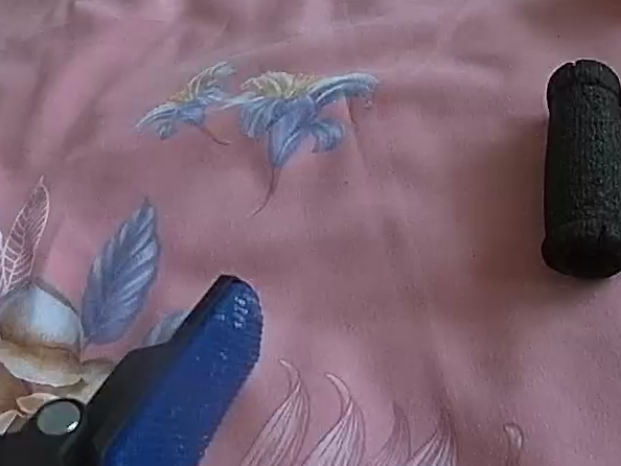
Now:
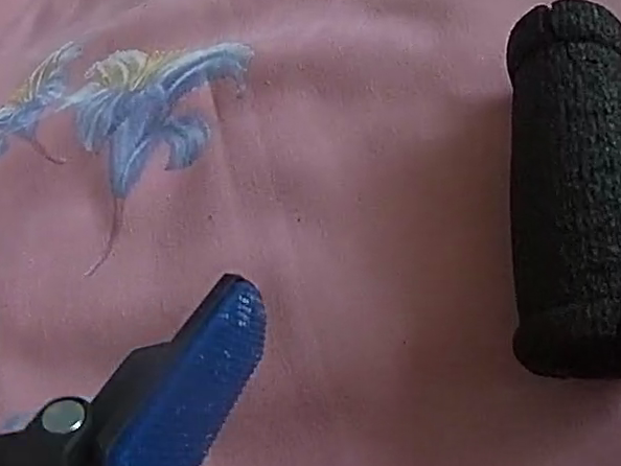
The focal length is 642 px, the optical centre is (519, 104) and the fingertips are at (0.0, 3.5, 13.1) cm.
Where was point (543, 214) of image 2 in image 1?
[562, 176]
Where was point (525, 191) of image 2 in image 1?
[553, 164]
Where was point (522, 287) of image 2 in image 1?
[548, 215]
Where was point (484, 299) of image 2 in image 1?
[525, 229]
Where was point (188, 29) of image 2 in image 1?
[325, 61]
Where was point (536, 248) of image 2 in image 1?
[558, 193]
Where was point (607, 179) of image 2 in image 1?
[599, 158]
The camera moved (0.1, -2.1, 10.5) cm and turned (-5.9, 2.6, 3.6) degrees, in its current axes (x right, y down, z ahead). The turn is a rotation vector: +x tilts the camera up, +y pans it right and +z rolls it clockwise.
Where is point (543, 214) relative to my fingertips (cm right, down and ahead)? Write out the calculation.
Same point in image 1: (562, 176)
Lens distortion: small
Corrected for the turn = (562, 176) rotated by (5.9, -2.6, -3.6) degrees = (535, 108)
Shift in y = 108 - 214 = -106 px
Pixels from centre = 108 - 104 = 4 px
Depth = (focal length * move down - pixels from centre * move ahead) / shift = (642 * (-2.1) - 4 * 10.5) / (-106) = (-1348.2 - 42) / (-106) = -1390.2 / (-106) = 13.1 cm
Right of the camera = (x - centre x) * depth / focal length = (543 - 519) * 13.1 / 642 = 0.5 cm
Down from the camera = (y - centre y) * depth / focal length = (214 - 104) * 13.1 / 642 = 2.2 cm
Offset = (right, down, depth) - fingertips = (0.5, 2.2, 13.1) - (0.0, 3.5, 13.1) = (0.5, -1.3, 0.0) cm
Would closing now pinch that exact spot? maybe
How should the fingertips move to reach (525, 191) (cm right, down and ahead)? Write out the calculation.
Same point in image 1: (553, 164)
Lens distortion: small
Corrected for the turn = (553, 164) rotated by (5.9, -2.6, -3.6) degrees = (525, 96)
Shift in y = 96 - 191 = -95 px
Pixels from centre = 96 - 104 = -8 px
Depth = (focal length * move down - pixels from centre * move ahead) / shift = (642 * (-2.1) - (-8) * 10.5) / (-95) = (-1348.2 - (-84)) / (-95) = -1264.2 / (-95) = 13.3 cm
Right of the camera = (x - centre x) * depth / focal length = (525 - 519) * 13.3 / 642 = 0.1 cm
Down from the camera = (y - centre y) * depth / focal length = (191 - 104) * 13.3 / 642 = 1.8 cm
Offset = (right, down, depth) - fingertips = (0.1, 1.8, 13.3) - (0.0, 3.5, 13.1) = (0.1, -1.7, 0.2) cm
Would closing now pinch that exact spot? maybe
